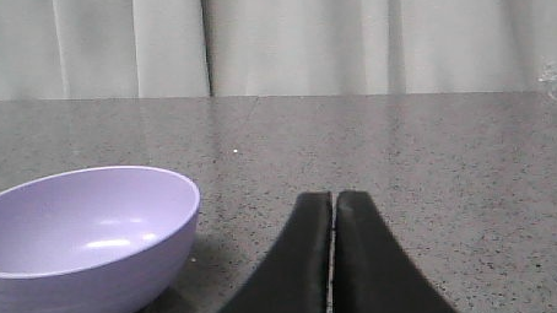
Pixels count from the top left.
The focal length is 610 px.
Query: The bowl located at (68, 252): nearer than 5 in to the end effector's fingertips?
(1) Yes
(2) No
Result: (2) No
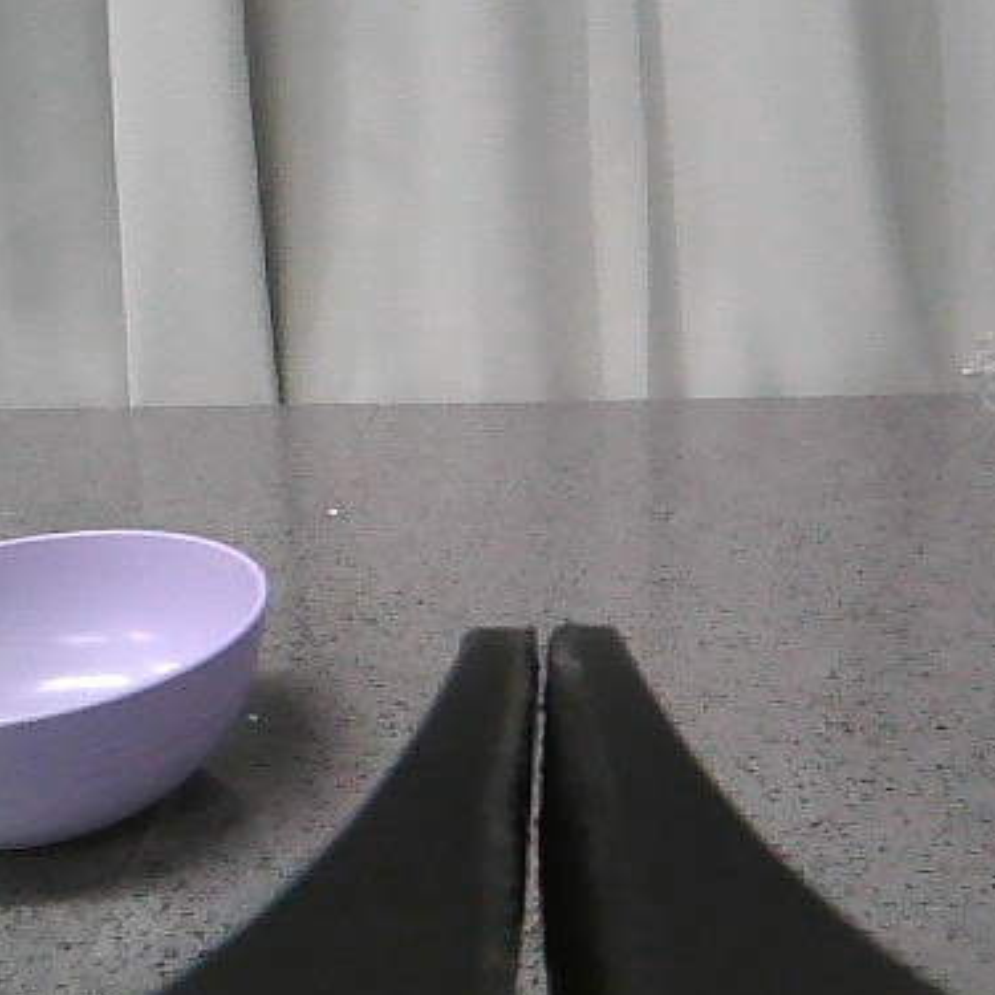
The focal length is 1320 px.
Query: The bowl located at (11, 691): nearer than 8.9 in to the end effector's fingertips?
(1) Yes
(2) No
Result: (2) No
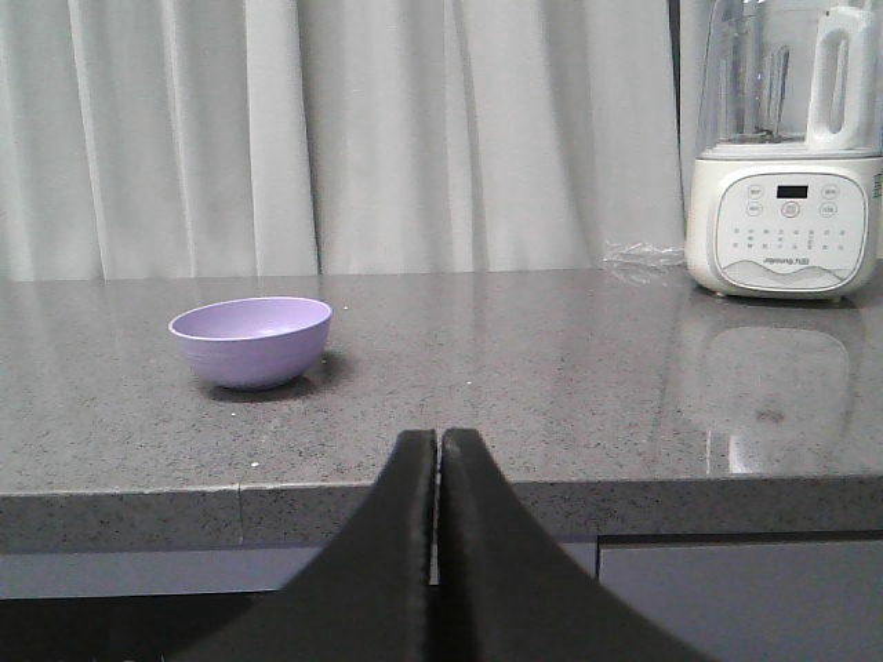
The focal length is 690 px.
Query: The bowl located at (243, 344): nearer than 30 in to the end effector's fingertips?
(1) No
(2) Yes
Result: (2) Yes
